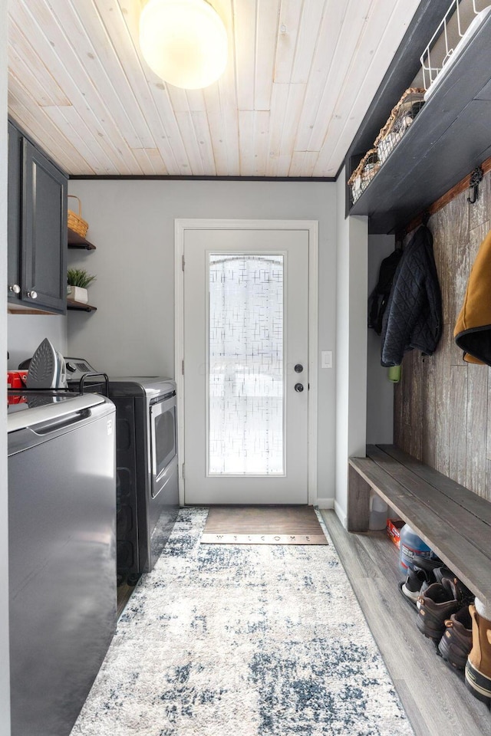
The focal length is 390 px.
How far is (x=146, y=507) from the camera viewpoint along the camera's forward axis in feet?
6.18

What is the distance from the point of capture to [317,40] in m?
1.52

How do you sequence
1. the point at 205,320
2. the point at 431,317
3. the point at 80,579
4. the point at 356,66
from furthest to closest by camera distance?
the point at 205,320 > the point at 431,317 > the point at 356,66 > the point at 80,579

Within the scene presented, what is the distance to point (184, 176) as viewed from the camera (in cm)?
270

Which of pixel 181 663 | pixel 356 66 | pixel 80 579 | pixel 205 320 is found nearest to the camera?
pixel 80 579

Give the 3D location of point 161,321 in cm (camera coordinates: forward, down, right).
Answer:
(275, -32, -59)

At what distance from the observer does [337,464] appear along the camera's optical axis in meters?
2.68

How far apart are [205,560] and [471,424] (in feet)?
4.82

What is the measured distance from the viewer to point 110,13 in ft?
4.58

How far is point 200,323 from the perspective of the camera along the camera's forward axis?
2.73 meters

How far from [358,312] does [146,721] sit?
6.84ft

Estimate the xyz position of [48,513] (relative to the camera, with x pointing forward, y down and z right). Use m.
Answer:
(0.98, 0.36, -0.49)

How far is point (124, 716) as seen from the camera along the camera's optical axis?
1177 mm

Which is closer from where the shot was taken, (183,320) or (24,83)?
(24,83)

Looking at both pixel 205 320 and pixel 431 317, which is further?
pixel 205 320

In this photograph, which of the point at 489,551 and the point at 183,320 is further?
the point at 183,320

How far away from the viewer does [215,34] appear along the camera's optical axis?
138cm

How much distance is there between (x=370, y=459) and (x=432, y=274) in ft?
3.58

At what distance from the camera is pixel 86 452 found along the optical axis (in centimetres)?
121

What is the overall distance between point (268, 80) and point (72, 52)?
82cm

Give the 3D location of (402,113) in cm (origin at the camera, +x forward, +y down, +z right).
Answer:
(156, -101, 62)

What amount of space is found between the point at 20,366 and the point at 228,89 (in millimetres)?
1713

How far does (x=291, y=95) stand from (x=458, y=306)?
1272mm
